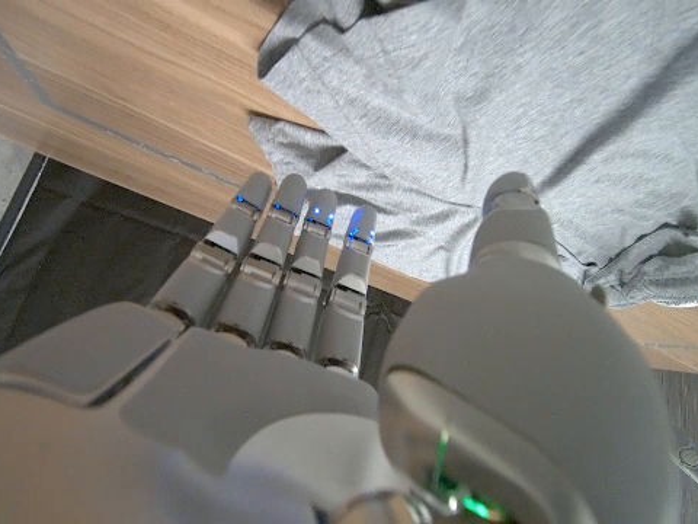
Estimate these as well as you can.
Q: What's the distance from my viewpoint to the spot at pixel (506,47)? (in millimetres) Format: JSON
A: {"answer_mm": 191}
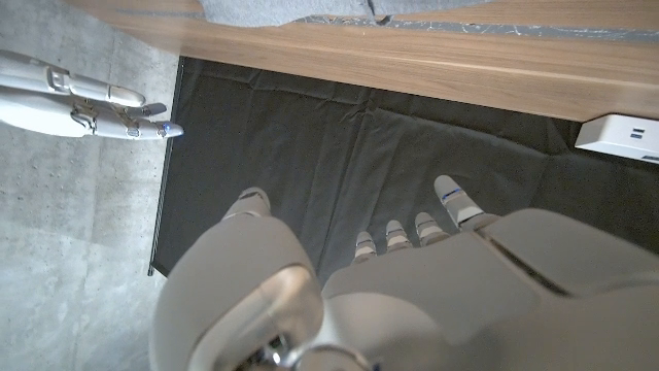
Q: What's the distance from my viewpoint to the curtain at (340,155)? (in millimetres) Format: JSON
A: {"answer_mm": 624}
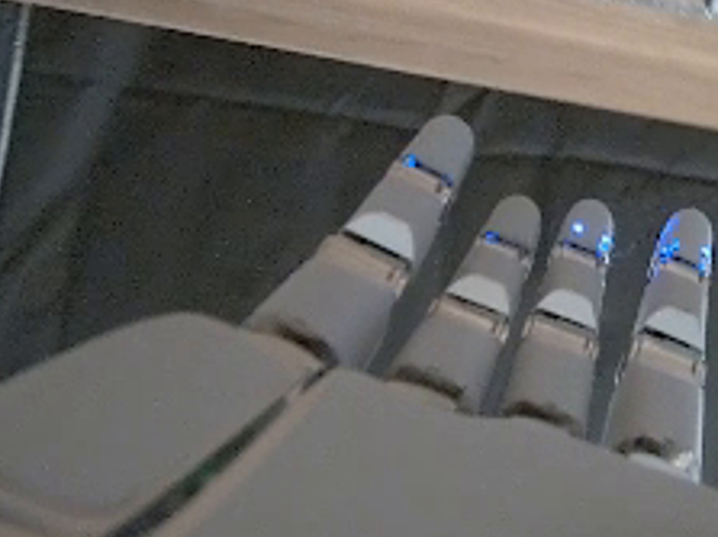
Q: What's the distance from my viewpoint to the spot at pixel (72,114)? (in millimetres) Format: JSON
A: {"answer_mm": 726}
